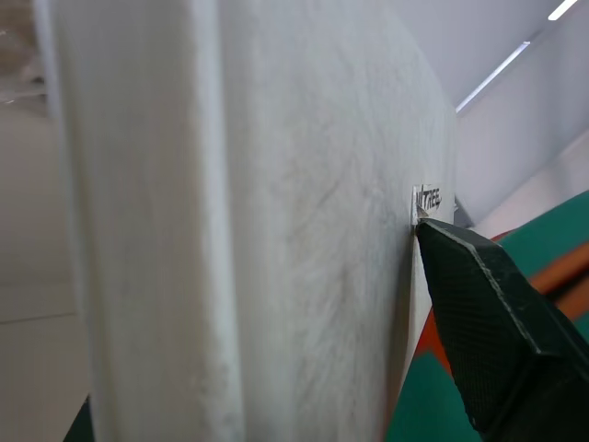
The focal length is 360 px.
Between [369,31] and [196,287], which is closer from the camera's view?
[196,287]

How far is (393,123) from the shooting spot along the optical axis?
8.9 cm

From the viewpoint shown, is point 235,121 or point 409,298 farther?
point 409,298

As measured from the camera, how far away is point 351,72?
0.226ft

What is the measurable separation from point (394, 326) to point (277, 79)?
6.7cm

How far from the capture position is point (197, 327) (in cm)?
5.0

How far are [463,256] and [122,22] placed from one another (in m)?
0.07

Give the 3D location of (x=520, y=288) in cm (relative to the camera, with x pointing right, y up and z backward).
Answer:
(4.0, -1.2, -6.4)

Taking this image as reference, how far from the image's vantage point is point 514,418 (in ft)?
0.20

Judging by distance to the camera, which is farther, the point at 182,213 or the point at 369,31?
the point at 369,31

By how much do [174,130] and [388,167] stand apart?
54 millimetres

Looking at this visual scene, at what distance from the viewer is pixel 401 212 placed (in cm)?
9.7

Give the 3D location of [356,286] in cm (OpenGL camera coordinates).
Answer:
(1.2, -1.2, -6.9)

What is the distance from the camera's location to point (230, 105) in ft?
0.17

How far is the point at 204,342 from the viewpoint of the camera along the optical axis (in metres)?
0.05

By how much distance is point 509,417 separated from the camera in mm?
61

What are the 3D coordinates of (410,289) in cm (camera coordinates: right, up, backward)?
(3.4, -2.0, -10.6)

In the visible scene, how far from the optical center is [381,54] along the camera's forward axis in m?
0.08

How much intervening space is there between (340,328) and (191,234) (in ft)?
0.10

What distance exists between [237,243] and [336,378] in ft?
0.10
